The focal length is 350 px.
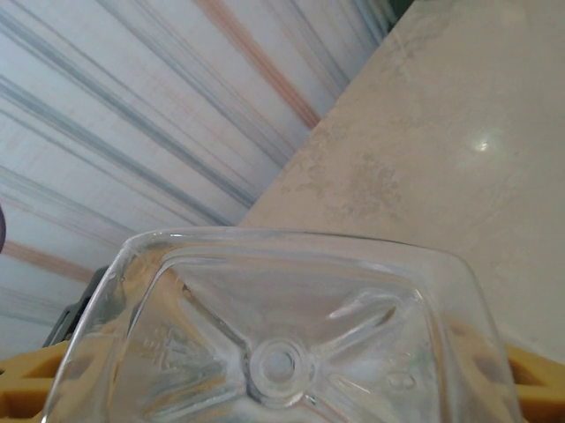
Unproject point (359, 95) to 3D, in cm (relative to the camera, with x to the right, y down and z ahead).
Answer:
(14.9, -21.4, 65.3)

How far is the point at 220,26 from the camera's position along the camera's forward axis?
1.919ft

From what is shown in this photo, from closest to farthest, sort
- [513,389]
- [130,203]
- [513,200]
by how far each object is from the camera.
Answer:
[513,389]
[513,200]
[130,203]

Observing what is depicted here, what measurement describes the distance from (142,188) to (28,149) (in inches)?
7.09

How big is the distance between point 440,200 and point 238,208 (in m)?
0.431

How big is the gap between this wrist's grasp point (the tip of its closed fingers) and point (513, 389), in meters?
0.052

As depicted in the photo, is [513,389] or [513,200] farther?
[513,200]

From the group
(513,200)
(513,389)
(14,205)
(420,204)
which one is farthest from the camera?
(14,205)

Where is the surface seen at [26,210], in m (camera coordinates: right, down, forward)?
(-0.411, 0.001, 0.557)

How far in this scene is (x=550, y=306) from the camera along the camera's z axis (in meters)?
0.332

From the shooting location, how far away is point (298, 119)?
742 millimetres

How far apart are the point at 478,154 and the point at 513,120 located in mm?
60

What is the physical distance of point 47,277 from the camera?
61.9 centimetres

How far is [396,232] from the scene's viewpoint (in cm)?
47.0

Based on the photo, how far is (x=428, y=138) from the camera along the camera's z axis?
0.510 m

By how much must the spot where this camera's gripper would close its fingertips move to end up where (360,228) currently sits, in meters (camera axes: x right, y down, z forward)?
(0.117, -0.005, 0.416)

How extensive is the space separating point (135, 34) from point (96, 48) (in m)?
0.061

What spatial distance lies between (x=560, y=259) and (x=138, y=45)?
61.8 centimetres

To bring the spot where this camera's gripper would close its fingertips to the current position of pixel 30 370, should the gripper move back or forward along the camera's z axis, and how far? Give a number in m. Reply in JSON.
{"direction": "back", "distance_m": 0.025}

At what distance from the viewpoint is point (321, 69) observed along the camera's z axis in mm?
718

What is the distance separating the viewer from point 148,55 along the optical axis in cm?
55.0

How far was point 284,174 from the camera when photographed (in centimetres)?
67.9

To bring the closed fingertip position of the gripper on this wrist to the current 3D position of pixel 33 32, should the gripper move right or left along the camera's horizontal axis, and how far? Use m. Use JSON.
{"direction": "left", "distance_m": 0.336}

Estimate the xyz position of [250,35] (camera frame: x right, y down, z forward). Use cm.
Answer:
(-5.4, -31.0, 61.7)

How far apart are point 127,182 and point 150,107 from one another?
14.0 cm

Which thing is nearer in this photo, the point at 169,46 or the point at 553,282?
the point at 553,282

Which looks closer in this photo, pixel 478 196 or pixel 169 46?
pixel 478 196
